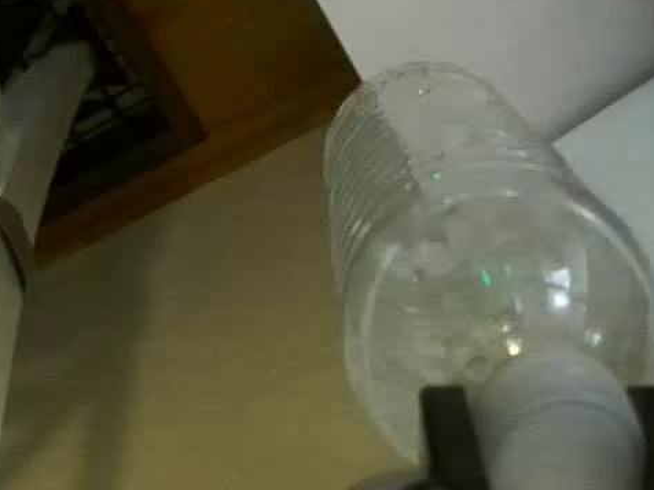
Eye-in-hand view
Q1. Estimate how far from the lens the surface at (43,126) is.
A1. Looks like 726 millimetres.

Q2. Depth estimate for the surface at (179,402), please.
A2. Roughly 745 millimetres from the viewpoint.

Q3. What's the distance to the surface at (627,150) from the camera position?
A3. The camera is 365 millimetres from the surface at (627,150).

